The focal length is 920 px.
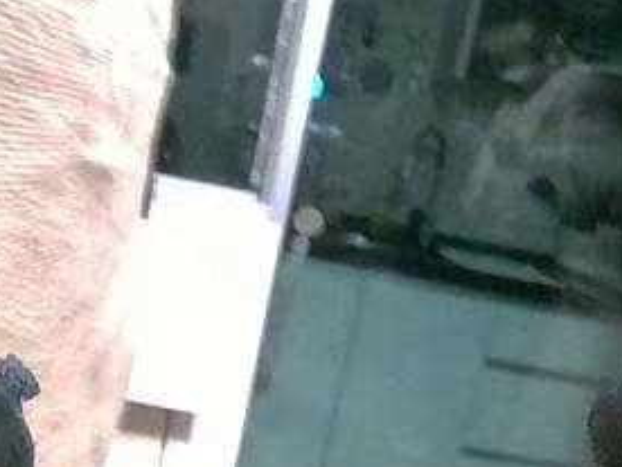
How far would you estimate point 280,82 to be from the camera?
107.6cm

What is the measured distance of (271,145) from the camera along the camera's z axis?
107.6cm

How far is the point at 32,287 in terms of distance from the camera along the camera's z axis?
20.1 centimetres

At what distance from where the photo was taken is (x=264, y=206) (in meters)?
1.073

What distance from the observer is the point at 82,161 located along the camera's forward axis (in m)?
0.223
